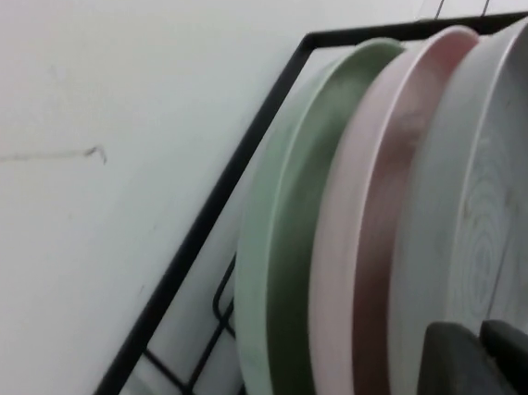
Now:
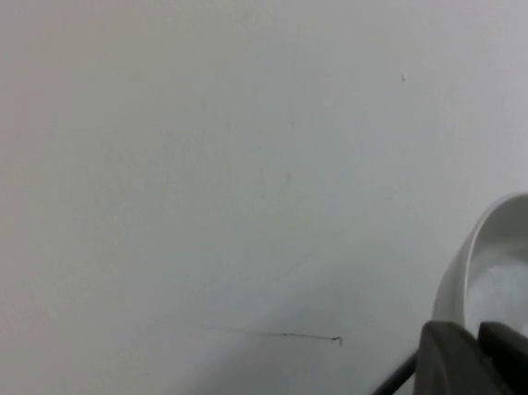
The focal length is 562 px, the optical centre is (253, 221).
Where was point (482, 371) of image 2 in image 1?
on the gripper
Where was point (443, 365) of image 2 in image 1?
on the gripper
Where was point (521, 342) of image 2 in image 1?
on the gripper
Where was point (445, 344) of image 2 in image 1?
on the gripper
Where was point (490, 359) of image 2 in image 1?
on the gripper
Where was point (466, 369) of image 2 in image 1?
on the gripper
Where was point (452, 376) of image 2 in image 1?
on the gripper
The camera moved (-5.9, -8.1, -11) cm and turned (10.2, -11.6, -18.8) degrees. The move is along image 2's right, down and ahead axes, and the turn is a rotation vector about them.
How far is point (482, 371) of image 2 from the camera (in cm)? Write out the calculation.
Same point in image 1: it moves with the camera, so can't triangulate
Depth ≈ 9.1 cm
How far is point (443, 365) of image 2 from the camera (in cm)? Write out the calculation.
Same point in image 1: it moves with the camera, so can't triangulate
Depth ≈ 9.7 cm
